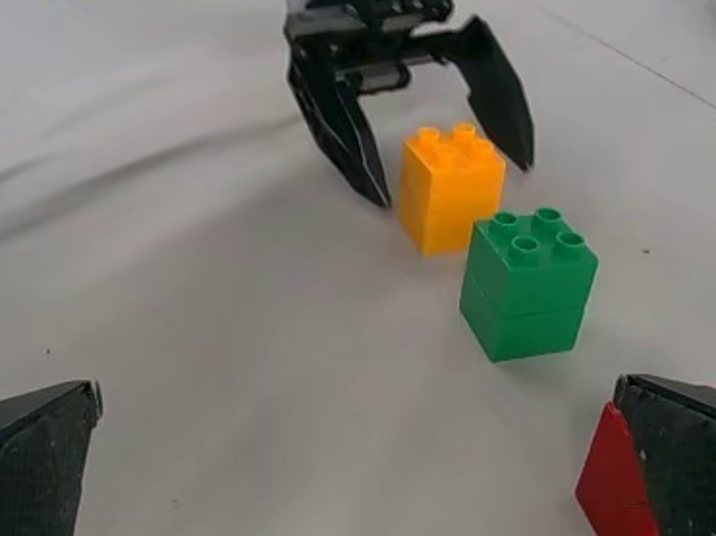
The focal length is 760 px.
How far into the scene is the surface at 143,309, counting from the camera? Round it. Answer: Depth: 27 cm.
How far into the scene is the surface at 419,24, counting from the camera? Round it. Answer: Depth: 34 cm.
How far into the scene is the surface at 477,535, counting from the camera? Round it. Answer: Depth: 20 cm.
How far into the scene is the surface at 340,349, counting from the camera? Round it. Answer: Depth: 26 cm.
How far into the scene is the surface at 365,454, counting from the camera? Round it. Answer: Depth: 22 cm.
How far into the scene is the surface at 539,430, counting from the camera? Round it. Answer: Depth: 23 cm.
